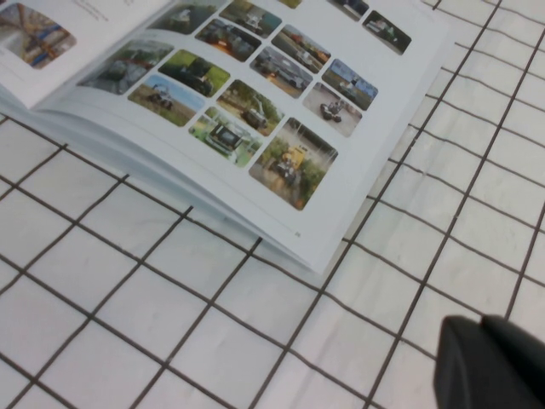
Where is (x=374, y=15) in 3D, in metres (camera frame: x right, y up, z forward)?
(0.085, 0.164, 0.427)

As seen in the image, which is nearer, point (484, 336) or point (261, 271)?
point (484, 336)

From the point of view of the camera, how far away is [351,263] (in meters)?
0.315

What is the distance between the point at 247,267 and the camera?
12.04 inches

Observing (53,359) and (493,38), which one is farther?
(493,38)

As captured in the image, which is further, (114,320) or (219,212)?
(219,212)

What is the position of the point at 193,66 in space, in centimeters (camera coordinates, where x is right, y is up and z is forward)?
(-5.1, 9.8, 34.2)

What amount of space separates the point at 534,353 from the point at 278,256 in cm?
22.0

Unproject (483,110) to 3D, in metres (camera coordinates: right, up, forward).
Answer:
(0.166, 0.083, 0.408)

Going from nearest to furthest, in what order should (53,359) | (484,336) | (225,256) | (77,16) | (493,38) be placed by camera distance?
(484,336), (53,359), (225,256), (77,16), (493,38)

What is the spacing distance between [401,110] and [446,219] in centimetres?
9.7

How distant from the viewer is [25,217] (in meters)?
0.309

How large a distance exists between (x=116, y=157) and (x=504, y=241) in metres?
0.255

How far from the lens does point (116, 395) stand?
258 millimetres

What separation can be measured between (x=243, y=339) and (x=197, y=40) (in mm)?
206

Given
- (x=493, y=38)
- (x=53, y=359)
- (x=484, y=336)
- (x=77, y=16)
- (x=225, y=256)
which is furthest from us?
(x=493, y=38)

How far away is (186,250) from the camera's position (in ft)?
1.010

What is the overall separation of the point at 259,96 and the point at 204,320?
0.152 metres

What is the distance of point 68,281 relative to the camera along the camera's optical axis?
0.948ft

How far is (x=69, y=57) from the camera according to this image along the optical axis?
350mm

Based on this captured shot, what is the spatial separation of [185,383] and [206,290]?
0.053 m

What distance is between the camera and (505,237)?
0.339 metres

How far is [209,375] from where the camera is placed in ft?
0.879
